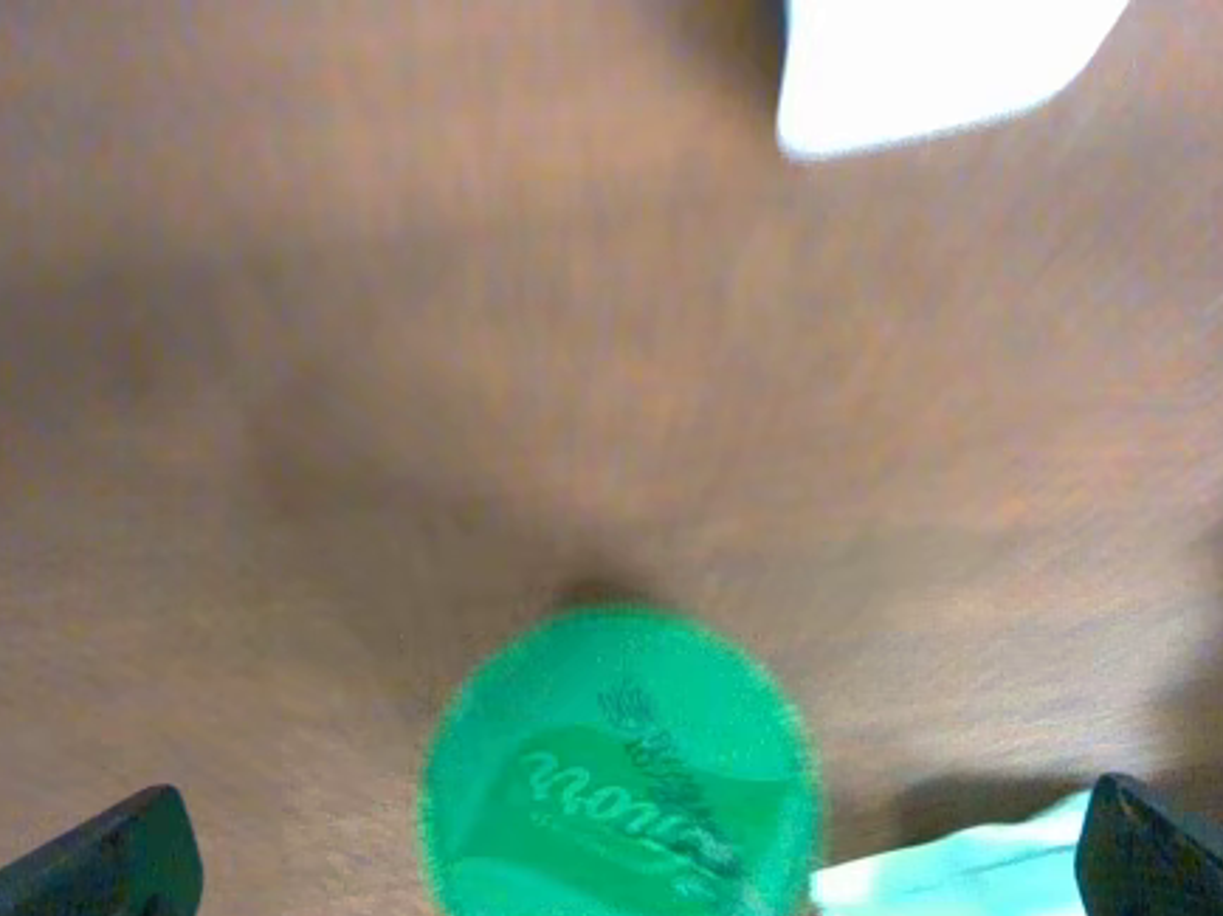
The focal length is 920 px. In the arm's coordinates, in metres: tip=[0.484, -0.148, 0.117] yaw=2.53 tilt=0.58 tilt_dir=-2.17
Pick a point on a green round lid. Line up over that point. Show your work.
Green round lid: pixel (621, 779)
Spot straight below the gripper: (639, 774)
Error right in the picture ≈ -0.003 m
Error up in the picture ≈ -0.001 m
Picture right, in the arm's axes = (cos(yaw), sin(yaw)) = (cos(2.53), sin(2.53)) = (-0.819, 0.574)
Picture up, in the arm's axes = (-sin(yaw), cos(yaw)) = (-0.574, -0.819)
Move = error right * picture right + error up * picture up = -0.003 * (-0.819, 0.574) + (-0.001) * (-0.574, -0.819) = (0.003, -0.001) m
Target = tip + move = (0.484, -0.148) + (0.003, -0.001) = (0.487, -0.149) m
Length of the move = sqrt(0.003^2 + (-0.001)^2) = 0.003 m
Lined up already (within 0.02 m)? 0.003 < 0.02, so yes
